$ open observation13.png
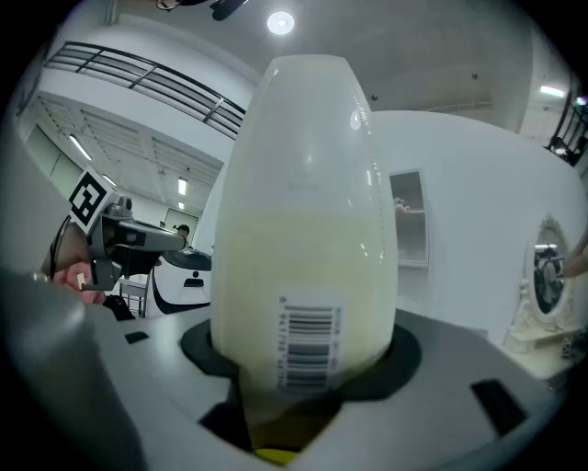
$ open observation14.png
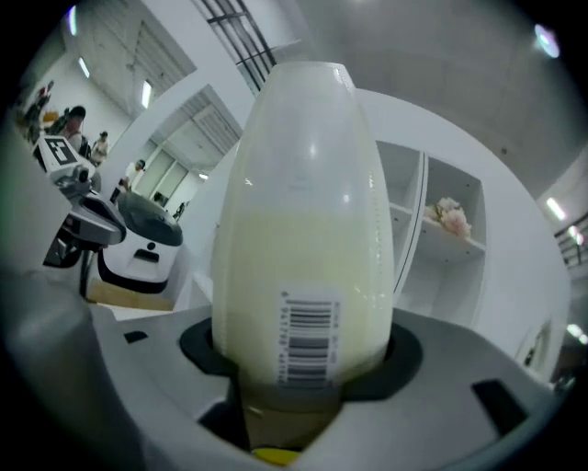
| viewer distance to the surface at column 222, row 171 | 49.4 inches |
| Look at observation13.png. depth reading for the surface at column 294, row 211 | 2.5 inches |
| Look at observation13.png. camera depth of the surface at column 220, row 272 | 2.3 inches |
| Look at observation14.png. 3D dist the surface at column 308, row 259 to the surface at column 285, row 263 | 0.4 inches |
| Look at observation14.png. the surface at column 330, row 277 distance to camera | 2.3 inches |
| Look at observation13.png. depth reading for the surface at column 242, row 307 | 2.1 inches |
